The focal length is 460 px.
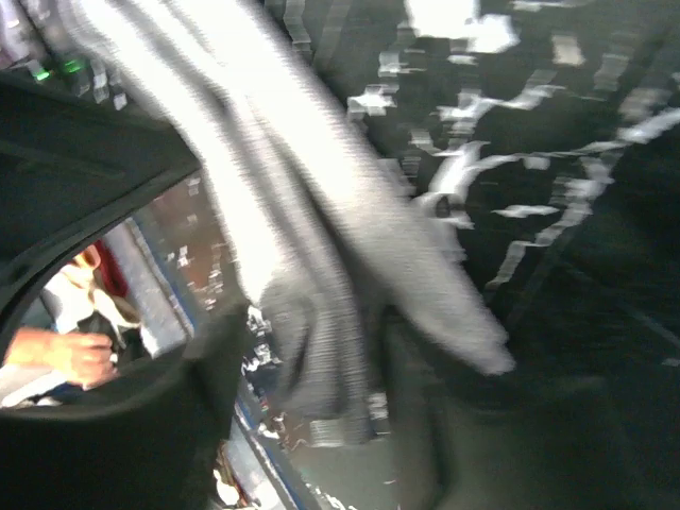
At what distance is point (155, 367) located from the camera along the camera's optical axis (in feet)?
0.297

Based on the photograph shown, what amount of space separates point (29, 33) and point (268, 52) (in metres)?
0.441

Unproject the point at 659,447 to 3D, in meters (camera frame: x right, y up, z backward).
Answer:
(0.023, -0.014, -0.033)

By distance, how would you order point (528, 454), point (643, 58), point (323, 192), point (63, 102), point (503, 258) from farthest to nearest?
point (63, 102) > point (323, 192) > point (503, 258) > point (643, 58) > point (528, 454)

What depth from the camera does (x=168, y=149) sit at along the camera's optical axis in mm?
172

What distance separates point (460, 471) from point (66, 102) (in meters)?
0.164

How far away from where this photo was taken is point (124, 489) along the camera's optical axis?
0.219 ft

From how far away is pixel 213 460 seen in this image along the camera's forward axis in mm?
116

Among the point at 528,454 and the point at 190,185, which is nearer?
the point at 528,454

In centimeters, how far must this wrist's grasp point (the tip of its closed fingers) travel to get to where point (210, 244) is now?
15.0

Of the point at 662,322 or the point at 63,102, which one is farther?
the point at 63,102

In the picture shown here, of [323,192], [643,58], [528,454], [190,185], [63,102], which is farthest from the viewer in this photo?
[190,185]

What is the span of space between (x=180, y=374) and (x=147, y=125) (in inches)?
4.44

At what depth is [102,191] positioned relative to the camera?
0.160 metres

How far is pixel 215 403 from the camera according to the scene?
0.116 meters

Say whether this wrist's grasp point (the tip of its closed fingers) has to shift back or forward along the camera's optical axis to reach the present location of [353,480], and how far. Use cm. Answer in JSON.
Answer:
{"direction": "forward", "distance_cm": 10.9}

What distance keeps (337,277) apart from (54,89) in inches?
4.52

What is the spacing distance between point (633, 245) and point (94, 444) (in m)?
0.092

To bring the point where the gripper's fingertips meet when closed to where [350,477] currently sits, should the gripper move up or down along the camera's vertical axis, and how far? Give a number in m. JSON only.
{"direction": "down", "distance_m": 0.108}

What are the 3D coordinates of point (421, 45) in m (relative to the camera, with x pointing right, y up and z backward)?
(0.018, 0.046, -0.101)

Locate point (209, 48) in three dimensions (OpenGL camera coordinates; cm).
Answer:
(-4.2, 6.7, -14.9)

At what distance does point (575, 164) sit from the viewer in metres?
0.085

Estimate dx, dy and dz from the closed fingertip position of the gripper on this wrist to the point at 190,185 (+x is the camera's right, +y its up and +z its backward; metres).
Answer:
(-0.077, 0.059, -0.116)

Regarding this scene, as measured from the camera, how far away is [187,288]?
15.19 inches

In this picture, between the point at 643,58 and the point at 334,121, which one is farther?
the point at 334,121

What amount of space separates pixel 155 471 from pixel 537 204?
88 millimetres

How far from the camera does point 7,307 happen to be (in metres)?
0.166
